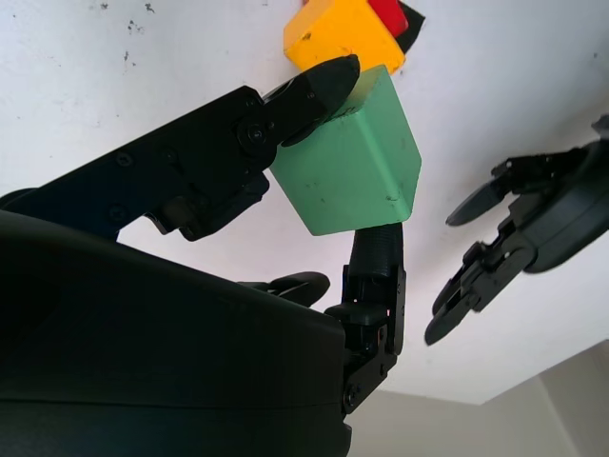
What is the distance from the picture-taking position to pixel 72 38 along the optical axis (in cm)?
26.7

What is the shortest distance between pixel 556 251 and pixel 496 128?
12.2 cm

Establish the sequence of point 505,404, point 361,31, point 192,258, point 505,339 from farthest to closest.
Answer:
point 505,404
point 505,339
point 192,258
point 361,31

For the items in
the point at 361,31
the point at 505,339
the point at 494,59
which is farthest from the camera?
the point at 505,339

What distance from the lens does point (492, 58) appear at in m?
0.29

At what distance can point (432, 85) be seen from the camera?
302mm

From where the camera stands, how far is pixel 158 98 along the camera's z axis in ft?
0.97

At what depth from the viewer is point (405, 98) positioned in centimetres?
30.9

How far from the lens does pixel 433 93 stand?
0.31 meters

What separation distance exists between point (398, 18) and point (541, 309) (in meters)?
0.48

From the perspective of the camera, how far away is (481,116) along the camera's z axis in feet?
1.06

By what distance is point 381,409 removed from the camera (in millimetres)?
677

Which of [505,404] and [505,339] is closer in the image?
[505,339]

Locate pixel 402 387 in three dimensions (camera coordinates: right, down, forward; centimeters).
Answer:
(17.0, 29.5, 69.9)

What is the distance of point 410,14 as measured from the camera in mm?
265

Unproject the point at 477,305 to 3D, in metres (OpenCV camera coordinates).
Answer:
(0.141, 0.064, 0.318)

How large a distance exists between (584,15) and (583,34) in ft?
0.05

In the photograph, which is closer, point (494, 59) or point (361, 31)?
point (361, 31)

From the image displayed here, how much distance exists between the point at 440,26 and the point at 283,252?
0.866ft

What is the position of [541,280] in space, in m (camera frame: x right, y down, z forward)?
(0.304, 0.067, 0.491)

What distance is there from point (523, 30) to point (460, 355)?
0.51m

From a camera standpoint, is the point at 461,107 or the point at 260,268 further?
the point at 260,268

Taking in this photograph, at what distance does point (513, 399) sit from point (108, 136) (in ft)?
3.01
